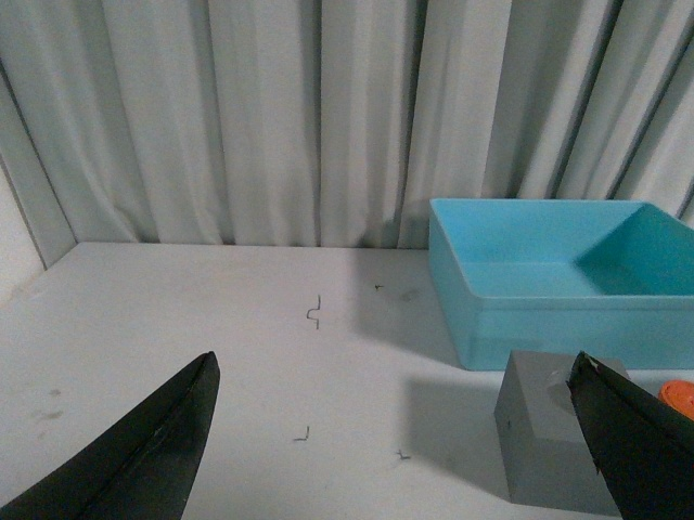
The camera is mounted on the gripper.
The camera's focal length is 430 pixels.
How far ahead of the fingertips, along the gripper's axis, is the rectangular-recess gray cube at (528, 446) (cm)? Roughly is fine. 12
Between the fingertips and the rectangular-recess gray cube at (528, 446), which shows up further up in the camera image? the fingertips
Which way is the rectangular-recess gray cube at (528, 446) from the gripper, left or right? right
